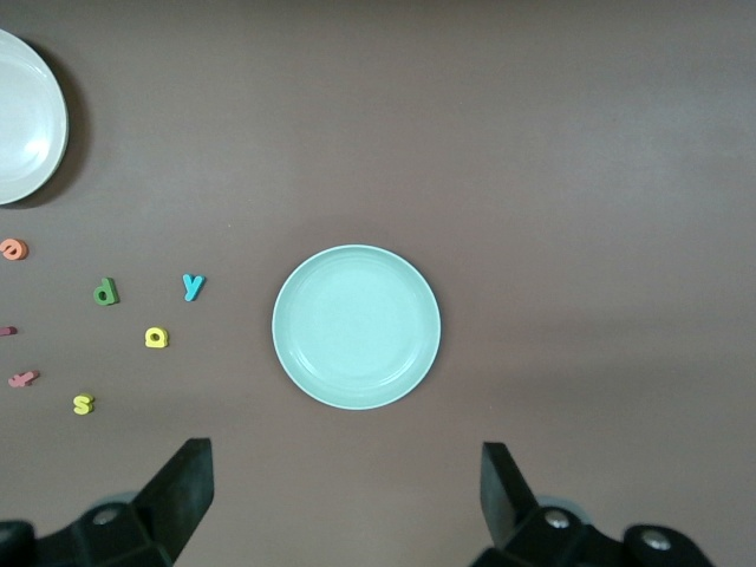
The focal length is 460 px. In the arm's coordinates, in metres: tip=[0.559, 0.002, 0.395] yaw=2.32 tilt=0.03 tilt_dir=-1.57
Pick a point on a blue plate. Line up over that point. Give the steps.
Blue plate: pixel (356, 313)
Where the gripper would land: (376, 304)
Gap right in the image: about -0.026 m
Gap up in the image: about -0.012 m
Image right, in the arm's axes = (cos(yaw), sin(yaw)) = (cos(2.32), sin(2.32)) = (-0.681, 0.732)
Image up, in the arm's axes = (-sin(yaw), cos(yaw)) = (-0.732, -0.681)
Move = gap right * image right + gap up * image up = -0.026 * (-0.681, 0.732) + (-0.012) * (-0.732, -0.681) = (0.026, -0.011) m
Goal = tip + move = (0.559, 0.002) + (0.026, -0.011) = (0.585, -0.009) m
Distance to move = sqrt(0.026^2 + (-0.011)^2) = 0.028 m
Lined up to begin with (within 0.02 m)? 0.028 >= 0.02, so no
